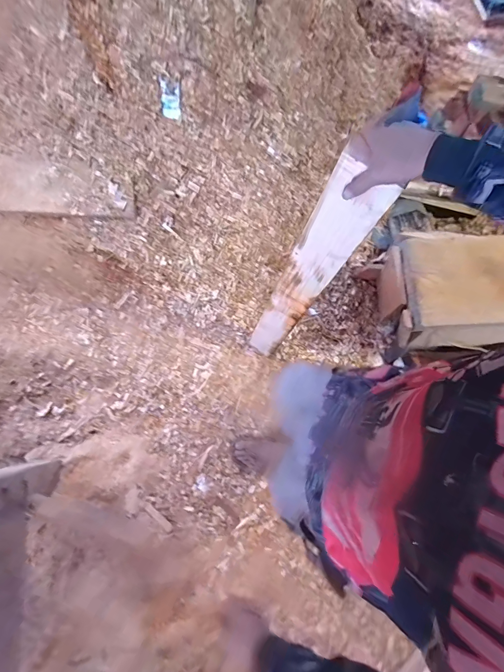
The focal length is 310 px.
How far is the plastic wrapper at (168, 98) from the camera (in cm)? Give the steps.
Opposite edges: (167, 77), (170, 119)
Real span ≈ 14.0 cm
Apparent span = √((170 − 167)² + (119 − 77)²) = 42 px
Distance = focal length × real span ÷ apparent span = 310 × 14.0 ÷ 42 = 103.3 cm
